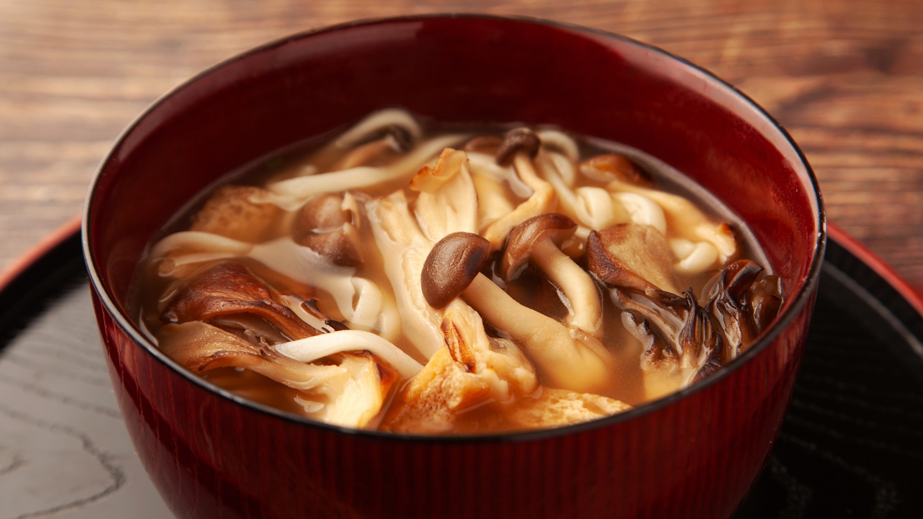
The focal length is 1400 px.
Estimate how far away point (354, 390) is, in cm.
24.0
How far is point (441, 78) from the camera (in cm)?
31.3
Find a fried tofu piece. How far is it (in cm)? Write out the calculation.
Location: (563, 409)
Opposite edges: (508, 415), (629, 405)
Apparent size = √((629 − 508)² + (415 − 405)²) = 121 px
Physical size ≈ 2.0 cm
Depth = focal length × physical size / apparent size = 1400 × 2.0 / 121 = 23.1 cm
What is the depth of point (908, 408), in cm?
28.4
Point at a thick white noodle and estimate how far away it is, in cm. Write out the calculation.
Location: (357, 175)
Opposite edges: (259, 200), (466, 136)
Apparent size = √((466 − 259)² + (200 − 136)²) = 217 px
Physical size ≈ 4.7 cm
Depth = focal length × physical size / apparent size = 1400 × 4.7 / 217 = 30.3 cm
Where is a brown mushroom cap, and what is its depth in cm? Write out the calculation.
Location: (631, 258)
Opposite edges: (586, 242), (675, 273)
Apparent size = √((675 − 586)² + (273 − 242)²) = 94 px
Physical size ≈ 1.8 cm
Depth = focal length × physical size / apparent size = 1400 × 1.8 / 94 = 26.8 cm
